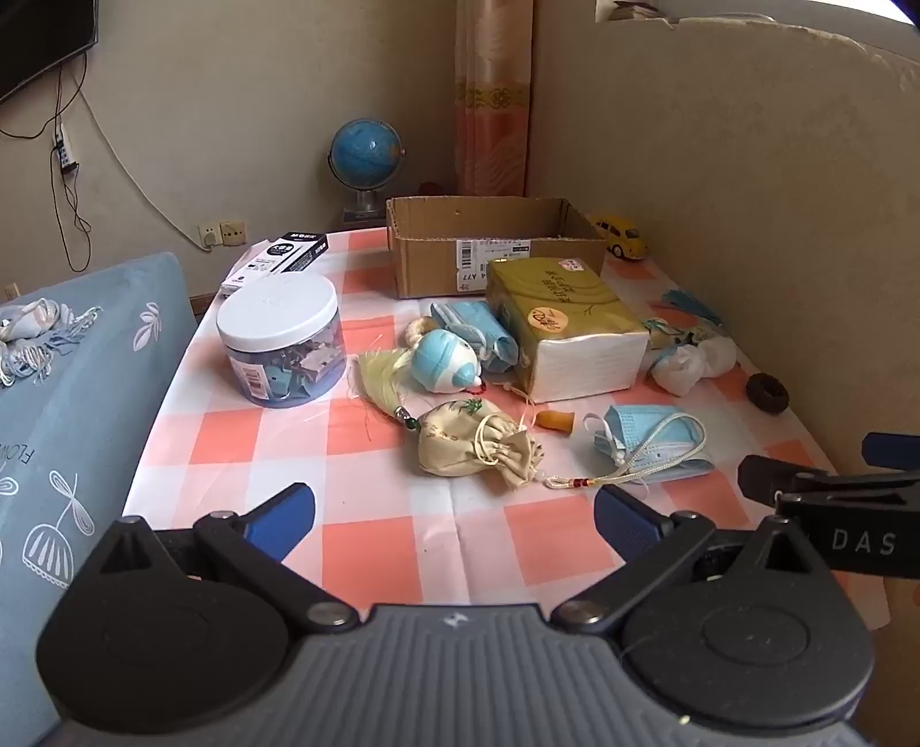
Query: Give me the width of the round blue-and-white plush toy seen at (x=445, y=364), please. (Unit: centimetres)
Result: About 4.9 cm.
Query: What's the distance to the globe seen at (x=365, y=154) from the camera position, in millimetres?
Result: About 1006 mm.
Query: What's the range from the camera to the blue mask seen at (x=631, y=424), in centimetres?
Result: About 25.8 cm.
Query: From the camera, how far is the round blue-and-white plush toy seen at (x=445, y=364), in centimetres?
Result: About 30.0 cm.
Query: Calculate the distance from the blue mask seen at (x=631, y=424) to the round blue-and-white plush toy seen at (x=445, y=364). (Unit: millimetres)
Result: About 132 mm.
